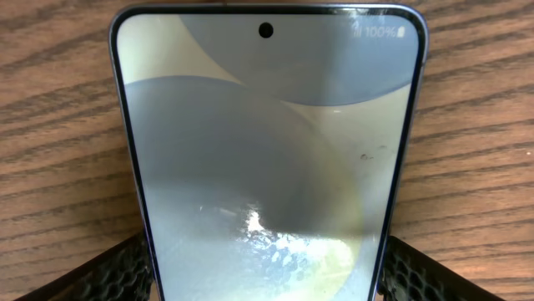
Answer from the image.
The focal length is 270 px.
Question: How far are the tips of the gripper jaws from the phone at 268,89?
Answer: 5.6 cm

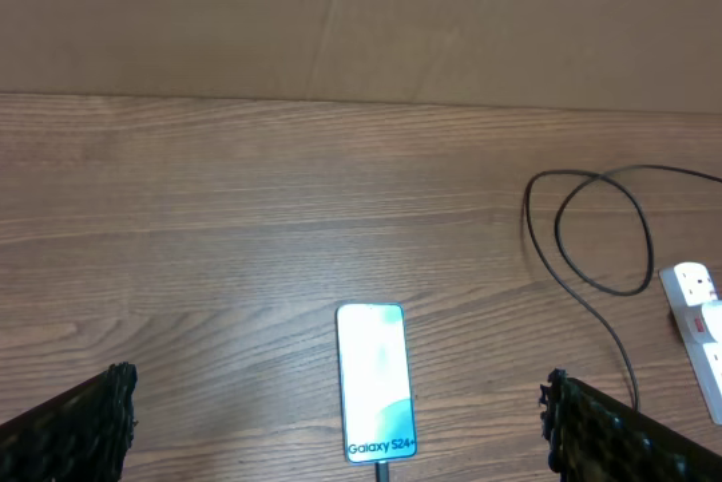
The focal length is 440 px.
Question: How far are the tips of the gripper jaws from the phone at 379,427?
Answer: 38.4 cm

